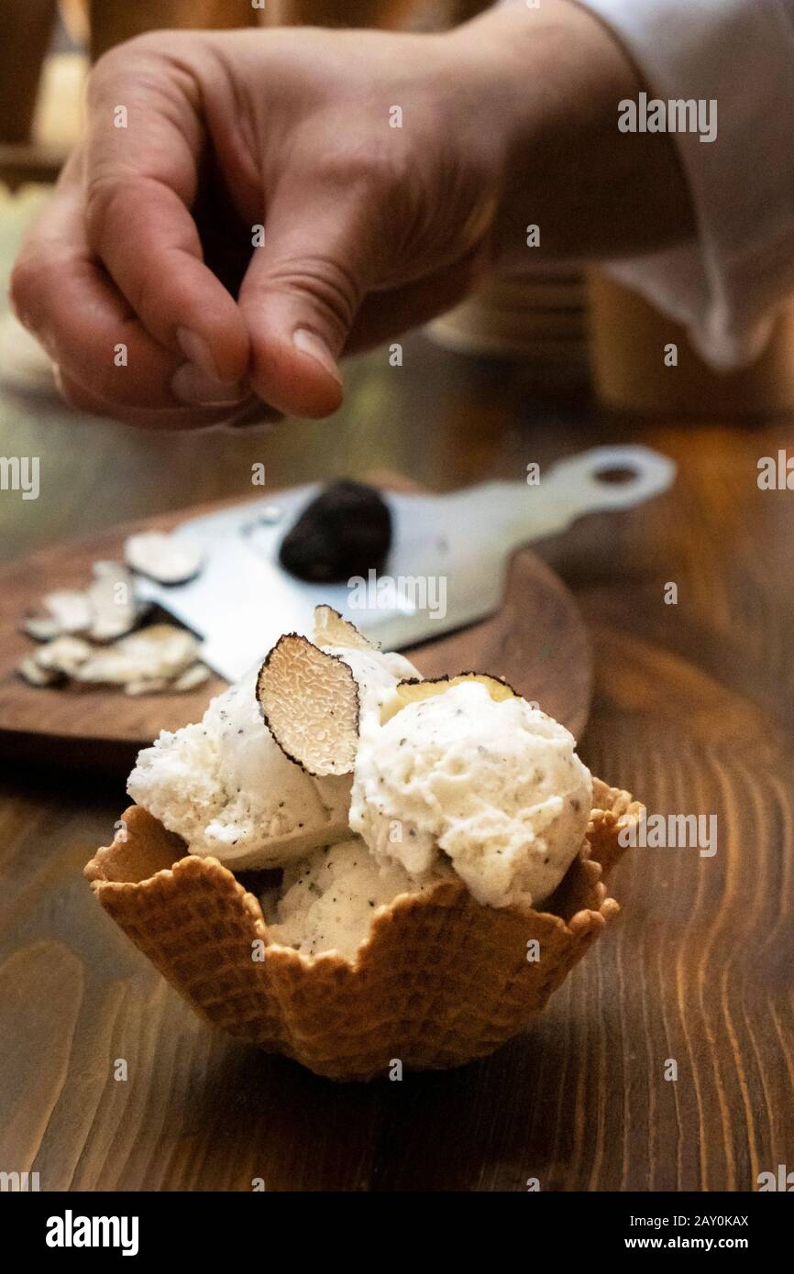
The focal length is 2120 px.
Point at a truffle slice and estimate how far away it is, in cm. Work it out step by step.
Pixel: (310, 706)
Endpoints: (283, 636), (336, 774)
Apparent span = √((336 - 283)² + (774 - 636)²) = 148 px
Actual span ≈ 3.2 cm
Depth = focal length · actual span / apparent span = 2120 · 3.2 / 148 = 45.8 cm
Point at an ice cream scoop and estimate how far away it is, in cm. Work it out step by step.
Pixel: (250, 776)
Endpoints: (163, 822), (413, 675)
Apparent span = √((413 - 163)² + (822 - 675)²) = 290 px
Actual span ≈ 6.3 cm
Depth = focal length · actual span / apparent span = 2120 · 6.3 / 290 = 46.1 cm
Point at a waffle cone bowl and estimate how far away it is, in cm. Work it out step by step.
Pixel: (395, 971)
Endpoints: (136, 944), (578, 960)
Apparent span = √((578 - 136)² + (960 - 944)²) = 442 px
Actual span ≈ 9.3 cm
Depth = focal length · actual span / apparent span = 2120 · 9.3 / 442 = 44.6 cm
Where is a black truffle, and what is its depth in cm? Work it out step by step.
Pixel: (339, 535)
Endpoints: (290, 571), (384, 500)
Apparent span = √((384 - 290)² + (571 - 500)²) = 118 px
Actual span ≈ 3.7 cm
Depth = focal length · actual span / apparent span = 2120 · 3.7 / 118 = 66.5 cm
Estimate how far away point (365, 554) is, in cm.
67.6
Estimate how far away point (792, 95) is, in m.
0.72
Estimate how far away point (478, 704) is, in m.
0.45
